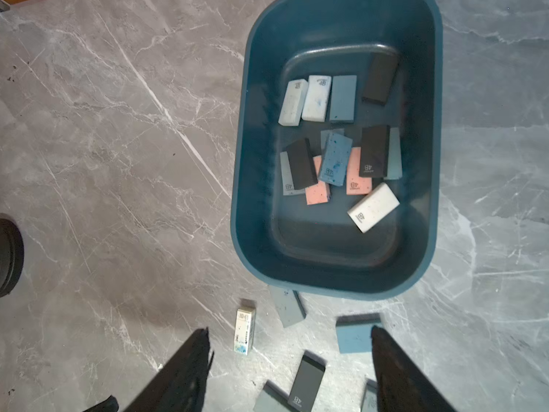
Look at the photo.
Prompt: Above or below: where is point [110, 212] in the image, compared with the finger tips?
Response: Above.

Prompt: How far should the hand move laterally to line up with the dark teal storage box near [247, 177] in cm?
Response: Left by 4.2 centimetres.

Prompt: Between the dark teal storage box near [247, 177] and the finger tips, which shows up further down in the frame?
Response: The finger tips.

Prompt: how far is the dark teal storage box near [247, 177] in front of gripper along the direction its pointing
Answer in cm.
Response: 15.4 centimetres.

